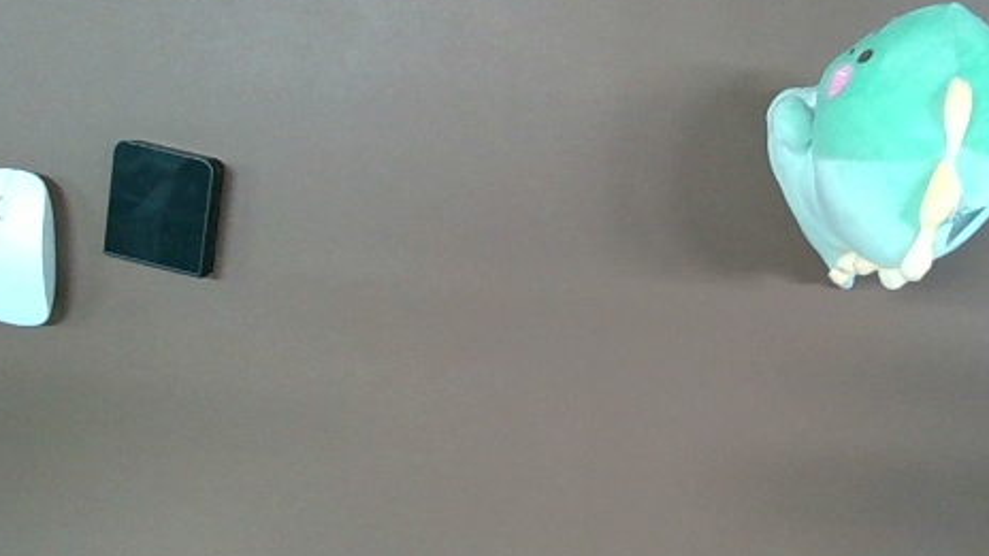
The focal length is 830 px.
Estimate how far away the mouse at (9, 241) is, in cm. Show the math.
Actual size ≈ 11.3 cm
Edge pixels: (9, 169), (9, 324)
Apparent size = 324 - 169 = 155 px
Distance from the camera = focal length * actual size / apparent size = 830 * 11.3 / 155 = 60.5 cm
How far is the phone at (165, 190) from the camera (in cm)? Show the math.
Actual size ≈ 8.6 cm
Edge pixels: (158, 268), (170, 147)
Apparent size = sqrt((170 - 158)^2 + (268 - 147)^2) = 122 px
Distance from the camera = focal length * actual size / apparent size = 830 * 8.6 / 122 = 58.5 cm
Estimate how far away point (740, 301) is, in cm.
57.5
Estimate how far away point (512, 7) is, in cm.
54.8
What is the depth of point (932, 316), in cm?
56.9
